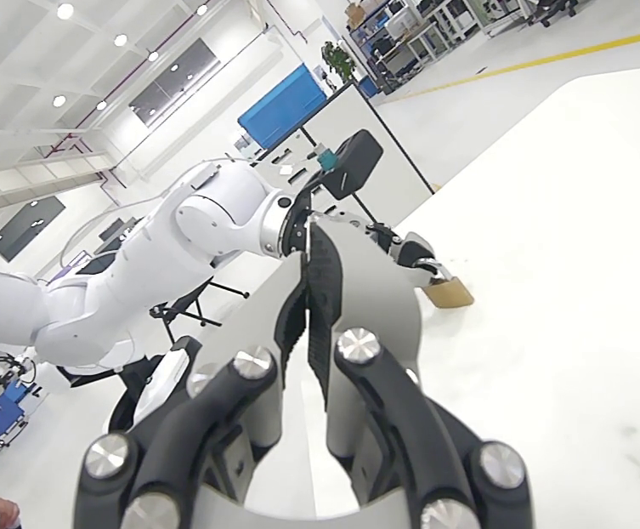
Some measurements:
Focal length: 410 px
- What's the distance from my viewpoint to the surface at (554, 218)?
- 42.2 cm
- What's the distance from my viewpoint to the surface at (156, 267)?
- 47.1 cm
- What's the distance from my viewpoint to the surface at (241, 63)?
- 555.0 cm
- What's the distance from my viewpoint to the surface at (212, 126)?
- 557.8 cm
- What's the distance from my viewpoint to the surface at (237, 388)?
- 8.3 cm
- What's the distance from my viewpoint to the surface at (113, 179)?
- 553.9 cm
